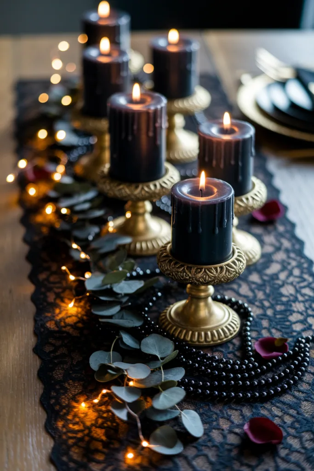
1. Is the gold candle holder located at column 199, row 300 small enough across to fit a 5.8 in opening? Reply YES or NO.
YES
2. Distance between the black pillar candle located at column 138, row 135 and the eucalyptus leaf located at column 161, row 414 please
Around 16.0 in.
3. Compute the depth of the dark red rose petal located at column 263, row 431 in camera coordinates.
It's 38.6 in away.
4. How wide should I open the fingers to get around the black pillar candle located at column 138, row 135?
Around 2.8 in across.
5. Identify the one closer to the camera: the eucalyptus leaf located at column 161, row 414 or the black pillar candle located at column 138, row 135.
The eucalyptus leaf is the nearer one.
